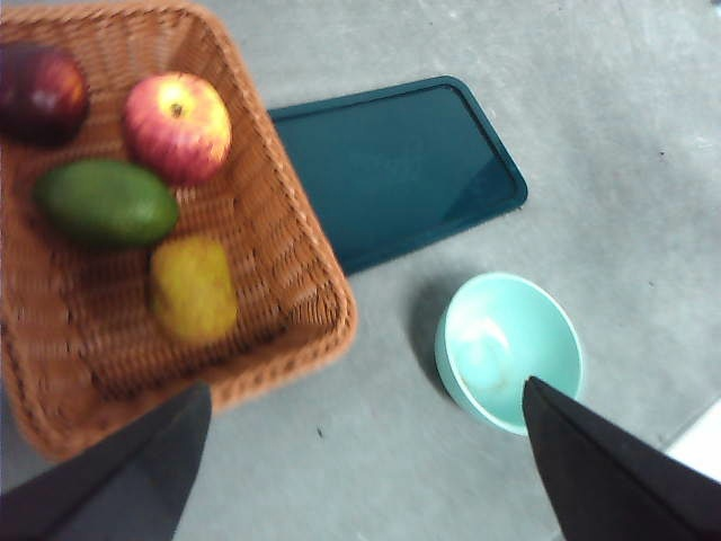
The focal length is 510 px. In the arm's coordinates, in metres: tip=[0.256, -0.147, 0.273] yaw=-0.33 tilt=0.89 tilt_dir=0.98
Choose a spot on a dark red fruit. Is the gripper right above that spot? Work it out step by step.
Dark red fruit: at (39, 91)
Where the gripper would land: (254, 491)
Error right in the image ≈ -0.165 m
Error up in the image ≈ 0.220 m
Image right, in the arm's axes = (cos(yaw), sin(yaw)) = (cos(-0.33), sin(-0.33)) = (0.946, -0.324)
Image up, in the arm's axes = (-sin(yaw), cos(yaw)) = (0.324, 0.946)
Move = error right × image right + error up × image up = -0.165 × (0.946, -0.324) + 0.220 × (0.324, 0.946) = (-0.085, 0.262) m
Target = tip + move = (0.256, -0.147) + (-0.085, 0.262) = (0.171, 0.115) m
Distance to move = √((-0.085)² + 0.262²) = 0.275 m
Lined up (within 0.02 m)? 0.275 ≥ 0.02, so no
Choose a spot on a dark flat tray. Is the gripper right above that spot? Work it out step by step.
Dark flat tray: at (394, 163)
Where the gripper would land: (254, 491)
Error right in the image ≈ 0.098 m
Error up in the image ≈ 0.284 m
Image right, in the arm's axes = (cos(yaw), sin(yaw)) = (cos(-0.33), sin(-0.33)) = (0.946, -0.324)
Image up, in the arm's axes = (-sin(yaw), cos(yaw)) = (0.324, 0.946)
Move = error right × image right + error up × image up = 0.098 × (0.946, -0.324) + 0.284 × (0.324, 0.946) = (0.185, 0.237) m
Target = tip + move = (0.256, -0.147) + (0.185, 0.237) = (0.441, 0.090) m
Distance to move = √(0.185² + 0.237²) = 0.301 m
Lined up (within 0.02 m)? 0.301 ≥ 0.02, so no
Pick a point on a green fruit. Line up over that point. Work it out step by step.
Green fruit: at (105, 204)
Where the gripper would land: (254, 491)
Error right in the image ≈ -0.114 m
Error up in the image ≈ 0.152 m
Image right, in the arm's axes = (cos(yaw), sin(yaw)) = (cos(-0.33), sin(-0.33)) = (0.946, -0.324)
Image up, in the arm's axes = (-sin(yaw), cos(yaw)) = (0.324, 0.946)
Move = error right × image right + error up × image up = -0.114 × (0.946, -0.324) + 0.152 × (0.324, 0.946) = (-0.059, 0.181) m
Target = tip + move = (0.256, -0.147) + (-0.059, 0.181) = (0.197, 0.034) m
Distance to move = √((-0.059)² + 0.181²) = 0.190 m
Lined up before moving (within 0.02 m)? 0.190 ≥ 0.02, so no
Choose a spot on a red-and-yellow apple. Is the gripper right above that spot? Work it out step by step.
Red-and-yellow apple: at (177, 126)
Where the gripper would land: (254, 491)
Error right in the image ≈ -0.081 m
Error up in the image ≈ 0.210 m
Image right, in the arm's axes = (cos(yaw), sin(yaw)) = (cos(-0.33), sin(-0.33)) = (0.946, -0.324)
Image up, in the arm's axes = (-sin(yaw), cos(yaw)) = (0.324, 0.946)
Move = error right × image right + error up × image up = -0.081 × (0.946, -0.324) + 0.210 × (0.324, 0.946) = (-0.009, 0.225) m
Target = tip + move = (0.256, -0.147) + (-0.009, 0.225) = (0.247, 0.078) m
Distance to move = √((-0.009)² + 0.225²) = 0.225 m
Lined up (within 0.02 m)? 0.225 ≥ 0.02, so no
